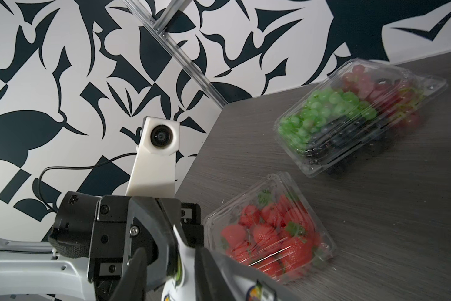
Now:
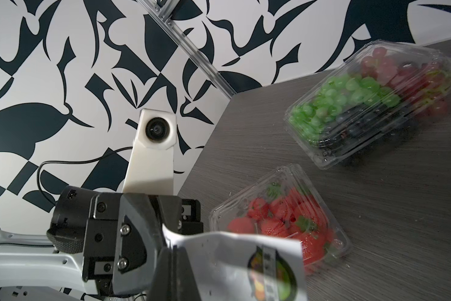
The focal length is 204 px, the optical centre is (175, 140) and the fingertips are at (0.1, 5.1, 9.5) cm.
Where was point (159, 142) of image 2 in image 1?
[162, 148]
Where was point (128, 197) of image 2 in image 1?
[136, 199]
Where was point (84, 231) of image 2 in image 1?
[88, 233]
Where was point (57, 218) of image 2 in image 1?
[58, 223]
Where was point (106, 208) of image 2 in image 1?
[109, 210]
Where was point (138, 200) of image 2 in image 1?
[146, 202]
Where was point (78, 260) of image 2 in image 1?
[78, 265]
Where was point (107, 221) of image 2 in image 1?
[112, 223]
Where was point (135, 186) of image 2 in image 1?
[139, 189]
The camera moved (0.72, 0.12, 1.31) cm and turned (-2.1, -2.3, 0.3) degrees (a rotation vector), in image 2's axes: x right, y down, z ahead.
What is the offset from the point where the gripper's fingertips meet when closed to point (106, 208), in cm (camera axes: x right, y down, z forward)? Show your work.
Match in image 1: (109, 210)
Lens distortion: small
Corrected for the turn = (109, 210) rotated by (2.1, 2.3, -0.3) degrees = (119, 201)
Parallax in x = 119 − 106 = 13 px
Pixels from centre = 119 − 175 = -56 px
Depth = (focal length × move right − pixels from centre × move ahead) / parallax = (204 × 0.72 − (-56) × 1.31) / 13 = (146.88 − (-73.36)) / 13 = 220.24 / 13 = 16.9 cm
Right of the camera ≈ -5.7 cm
Down from the camera ≈ 5.2 cm
From the fingertips = (right, down, depth) − fingertips = (-5.7, 5.2, 16.9) − (0.1, 5.1, 9.5) = (-5.8, 0.1, 7.4) cm
Between the fingers? no
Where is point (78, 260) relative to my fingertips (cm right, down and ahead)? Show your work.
Match in image 1: (78, 265)
Lens distortion: small, but non-square pixels can throw off triangulation
Estimated depth ≈ 25.8 cm
Right of the camera ≈ -12.2 cm
Down from the camera ≈ 14.1 cm
From the fingertips = (right, down, depth) − fingertips = (-12.2, 14.1, 25.8) − (0.1, 5.1, 9.5) = (-12.3, 9.0, 16.3) cm
Between the fingers? no
